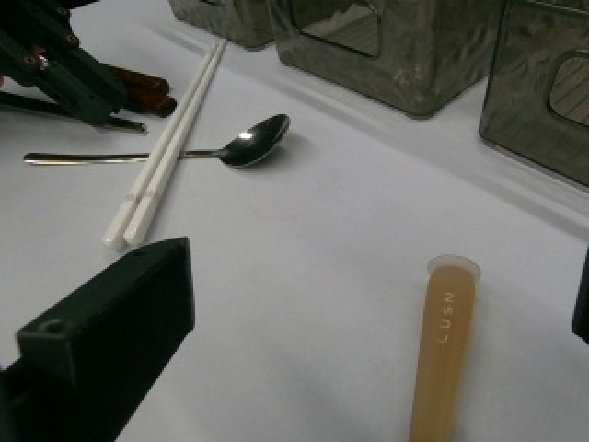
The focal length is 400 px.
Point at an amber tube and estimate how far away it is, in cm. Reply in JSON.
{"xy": [446, 360], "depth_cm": 13.3}
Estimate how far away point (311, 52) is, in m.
0.285
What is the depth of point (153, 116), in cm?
28.7
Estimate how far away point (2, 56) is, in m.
0.233
